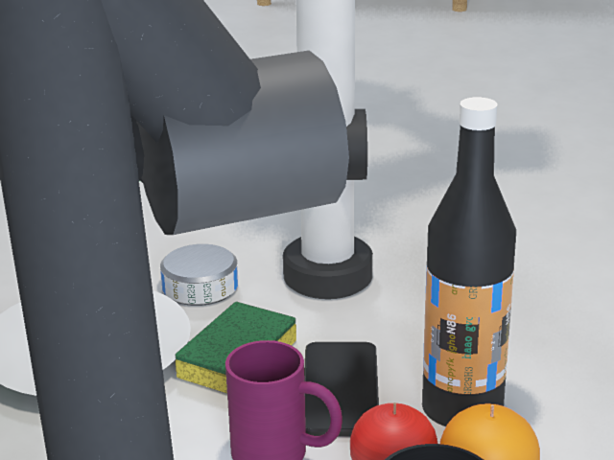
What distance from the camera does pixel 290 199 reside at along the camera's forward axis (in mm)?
698

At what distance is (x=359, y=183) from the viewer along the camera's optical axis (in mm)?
1522

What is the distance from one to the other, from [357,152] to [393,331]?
18.9 centimetres

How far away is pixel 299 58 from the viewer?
70.5cm

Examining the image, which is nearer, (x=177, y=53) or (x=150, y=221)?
(x=177, y=53)

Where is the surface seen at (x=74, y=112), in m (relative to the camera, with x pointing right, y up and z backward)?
(-0.122, 0.061, -0.605)

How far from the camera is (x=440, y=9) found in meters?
2.21

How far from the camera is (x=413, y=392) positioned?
1.10 meters

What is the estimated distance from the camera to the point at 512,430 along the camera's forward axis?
93.0 cm

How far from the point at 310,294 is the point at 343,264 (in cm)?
4.9

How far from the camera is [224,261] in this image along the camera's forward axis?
126.8cm

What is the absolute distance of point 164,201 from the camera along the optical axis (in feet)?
2.28

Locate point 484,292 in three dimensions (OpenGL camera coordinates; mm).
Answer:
(150, -53, -984)

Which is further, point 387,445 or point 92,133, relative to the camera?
point 387,445

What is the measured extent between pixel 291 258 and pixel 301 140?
59.9cm

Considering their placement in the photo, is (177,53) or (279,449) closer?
(177,53)

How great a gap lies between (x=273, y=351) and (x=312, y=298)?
25.0 centimetres
